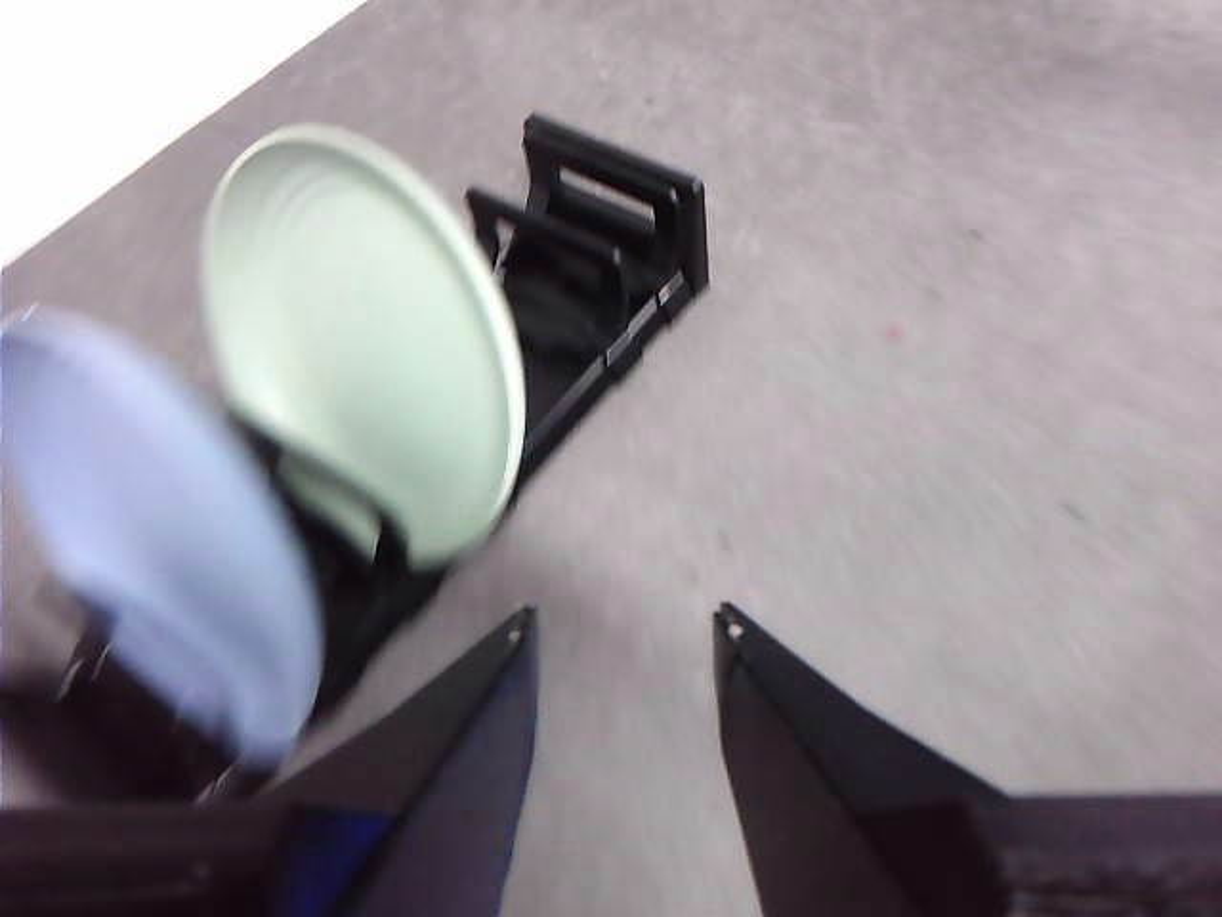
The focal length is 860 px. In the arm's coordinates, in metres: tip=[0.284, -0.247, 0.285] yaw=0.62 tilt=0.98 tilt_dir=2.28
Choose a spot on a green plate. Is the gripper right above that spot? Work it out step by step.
Green plate: pixel (363, 325)
Where the gripper would land: (717, 906)
Error right in the image: about -0.142 m
Error up in the image: about 0.230 m
Image right, in the arm's axes = (cos(yaw), sin(yaw)) = (cos(0.62), sin(0.62)) = (0.814, 0.581)
Image up, in the arm's axes = (-sin(yaw), cos(yaw)) = (-0.581, 0.814)
Move = error right * image right + error up * image up = -0.142 * (0.814, 0.581) + 0.230 * (-0.581, 0.814) = (-0.249, 0.105) m
Goal = tip + move = (0.284, -0.247) + (-0.249, 0.105) = (0.035, -0.142) m
Length of the move = sqrt((-0.249)^2 + 0.105^2) = 0.270 m
Lined up (within 0.02 m)? 0.270 >= 0.02, so no
